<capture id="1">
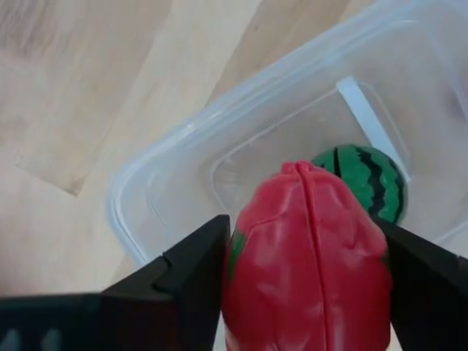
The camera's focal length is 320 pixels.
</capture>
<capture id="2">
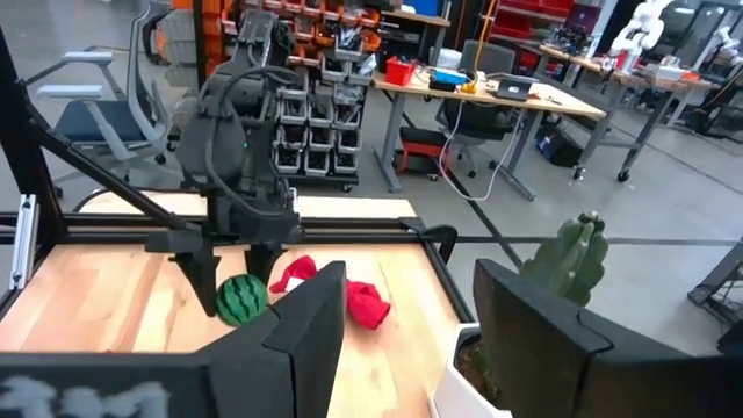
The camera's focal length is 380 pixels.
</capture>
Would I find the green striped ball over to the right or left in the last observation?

Left

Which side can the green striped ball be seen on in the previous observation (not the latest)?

Right

